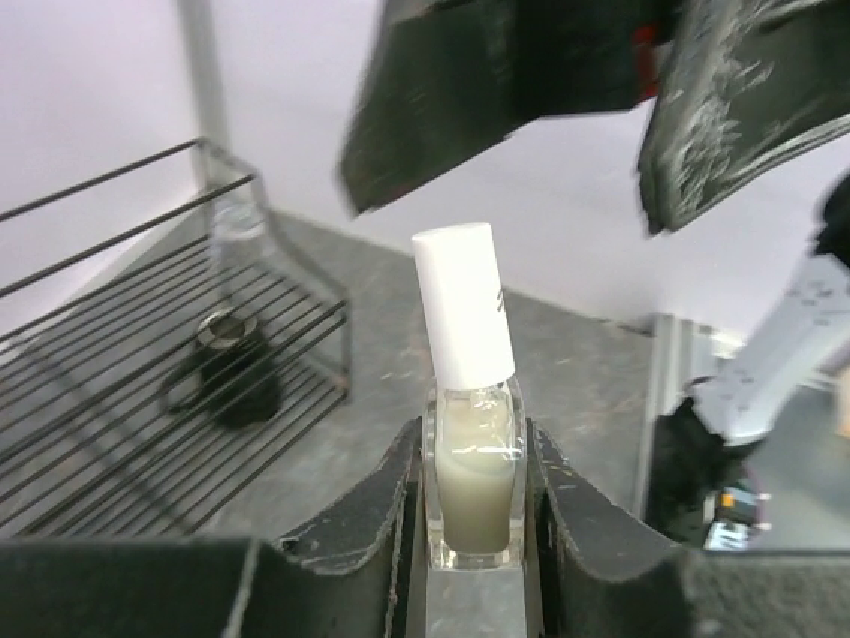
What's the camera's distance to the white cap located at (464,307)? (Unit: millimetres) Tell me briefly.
Looking through the camera, the white cap located at (464,307) is about 109 millimetres away.
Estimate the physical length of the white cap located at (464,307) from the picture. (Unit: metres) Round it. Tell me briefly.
A ruler laid along the white cap located at (464,307) would read about 0.03 metres.
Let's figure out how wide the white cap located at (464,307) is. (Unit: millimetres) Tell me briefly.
The real-world width of the white cap located at (464,307) is close to 15 millimetres.
